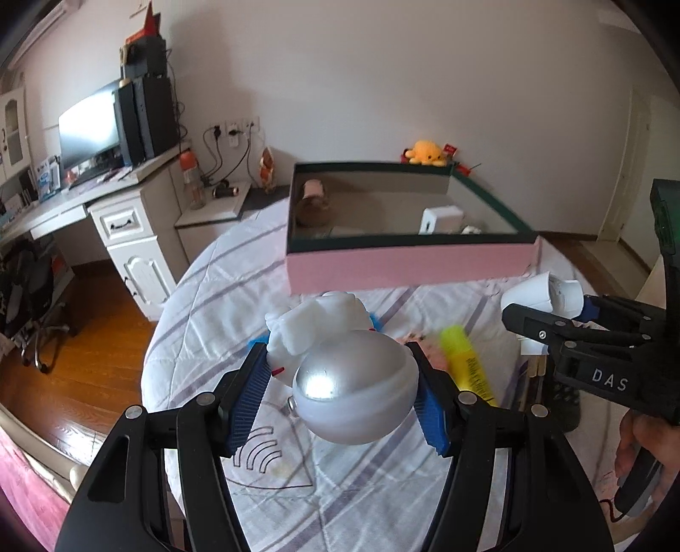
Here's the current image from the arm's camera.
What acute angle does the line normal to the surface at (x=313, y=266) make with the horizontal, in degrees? about 1°
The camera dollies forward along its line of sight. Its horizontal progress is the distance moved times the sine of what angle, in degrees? about 51°
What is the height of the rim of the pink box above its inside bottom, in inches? about 1.9 in
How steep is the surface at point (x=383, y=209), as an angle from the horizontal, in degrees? about 2°
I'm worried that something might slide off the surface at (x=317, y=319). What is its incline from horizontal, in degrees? about 14°
